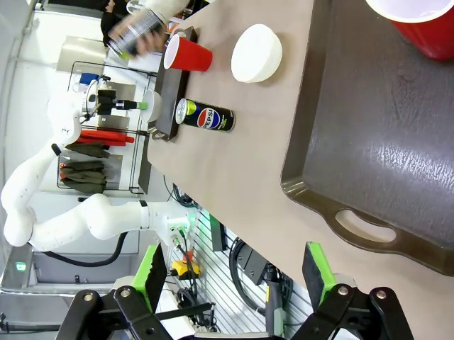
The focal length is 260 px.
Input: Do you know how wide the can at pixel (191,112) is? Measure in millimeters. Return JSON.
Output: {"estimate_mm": 46}
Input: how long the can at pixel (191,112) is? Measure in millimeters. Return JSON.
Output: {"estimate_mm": 125}
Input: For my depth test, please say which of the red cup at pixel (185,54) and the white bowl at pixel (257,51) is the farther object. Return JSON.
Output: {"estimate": "red cup"}
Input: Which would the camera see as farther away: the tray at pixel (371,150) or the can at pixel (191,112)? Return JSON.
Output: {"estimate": "can"}
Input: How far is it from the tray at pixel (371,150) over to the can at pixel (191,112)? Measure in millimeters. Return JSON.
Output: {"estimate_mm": 325}
